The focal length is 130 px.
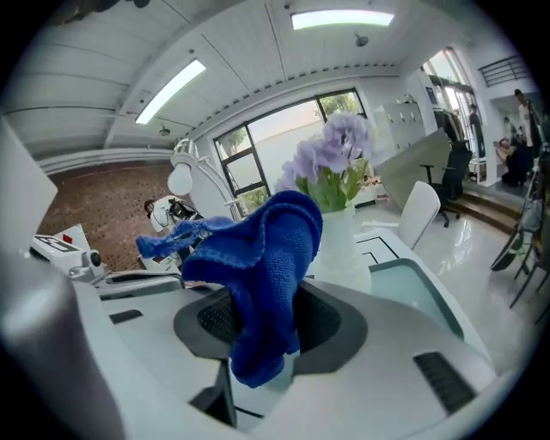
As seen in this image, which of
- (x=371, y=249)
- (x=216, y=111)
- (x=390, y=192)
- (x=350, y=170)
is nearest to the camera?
(x=350, y=170)

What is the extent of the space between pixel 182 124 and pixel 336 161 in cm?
345.7

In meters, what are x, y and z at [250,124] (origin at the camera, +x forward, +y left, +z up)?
(2.591, 0.542, 2.137)

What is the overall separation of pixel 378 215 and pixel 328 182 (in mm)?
2379

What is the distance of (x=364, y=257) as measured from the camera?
0.315 meters

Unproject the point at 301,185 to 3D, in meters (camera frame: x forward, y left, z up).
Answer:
(0.155, -0.033, 0.039)

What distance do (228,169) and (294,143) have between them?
1.692 metres

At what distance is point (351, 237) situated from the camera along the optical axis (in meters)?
0.159

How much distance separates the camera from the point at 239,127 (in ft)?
8.592

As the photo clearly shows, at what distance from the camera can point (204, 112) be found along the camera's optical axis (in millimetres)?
2048

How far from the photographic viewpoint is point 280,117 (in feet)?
7.956

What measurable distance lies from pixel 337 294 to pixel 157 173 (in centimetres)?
371.1

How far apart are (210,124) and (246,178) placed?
1534 mm

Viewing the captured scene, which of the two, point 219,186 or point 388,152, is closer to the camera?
point 219,186

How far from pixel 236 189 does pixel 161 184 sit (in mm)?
1843

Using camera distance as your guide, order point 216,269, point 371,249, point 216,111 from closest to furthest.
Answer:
point 216,269 → point 371,249 → point 216,111

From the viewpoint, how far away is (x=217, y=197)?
3.066 meters

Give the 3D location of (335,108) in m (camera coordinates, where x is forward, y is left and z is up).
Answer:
(2.089, -1.280, 2.260)

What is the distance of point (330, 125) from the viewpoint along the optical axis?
107mm

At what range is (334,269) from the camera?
177mm

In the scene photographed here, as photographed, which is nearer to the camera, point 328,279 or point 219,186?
point 328,279

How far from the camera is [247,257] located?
0.078m

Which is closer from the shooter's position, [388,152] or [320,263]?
[320,263]
